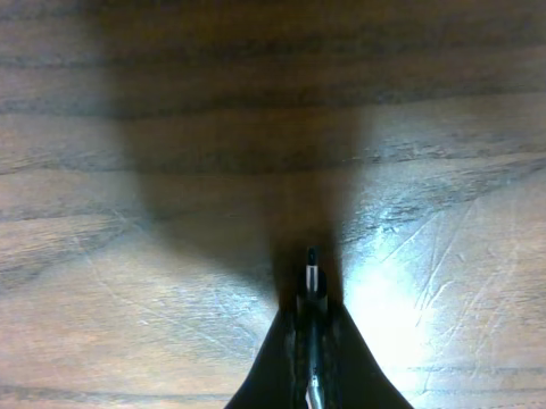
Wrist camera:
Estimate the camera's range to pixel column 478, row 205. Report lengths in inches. Maybe 2.9 inches.
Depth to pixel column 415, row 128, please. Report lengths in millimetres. It's 65 millimetres away.
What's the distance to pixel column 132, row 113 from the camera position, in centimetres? Roughly 6.7 centimetres from the viewpoint.
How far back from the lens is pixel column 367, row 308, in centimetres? It's about 9.1 centimetres away.
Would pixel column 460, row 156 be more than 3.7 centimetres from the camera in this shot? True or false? true
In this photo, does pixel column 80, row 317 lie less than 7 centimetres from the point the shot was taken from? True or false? false
